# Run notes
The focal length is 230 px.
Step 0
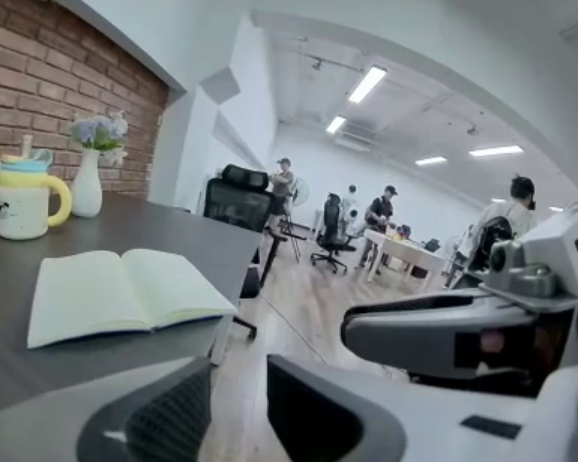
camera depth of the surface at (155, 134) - 49 in
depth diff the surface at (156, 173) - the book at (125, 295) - 41 in
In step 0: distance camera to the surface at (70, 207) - 14 in
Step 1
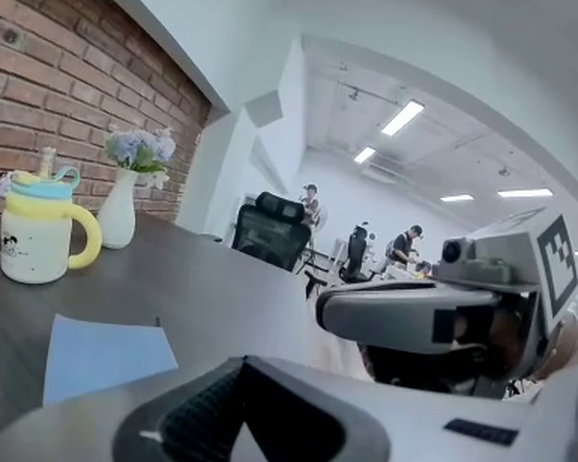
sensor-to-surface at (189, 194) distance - 51 in
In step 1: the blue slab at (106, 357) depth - 7 in
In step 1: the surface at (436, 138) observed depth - 155 in
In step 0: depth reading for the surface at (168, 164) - 51 in
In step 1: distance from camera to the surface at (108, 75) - 20 in
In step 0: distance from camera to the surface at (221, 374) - 41 in
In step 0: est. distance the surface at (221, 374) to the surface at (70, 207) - 43 in
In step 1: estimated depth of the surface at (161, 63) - 29 in
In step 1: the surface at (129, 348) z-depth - 8 in
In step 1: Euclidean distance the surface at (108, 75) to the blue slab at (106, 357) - 33 in
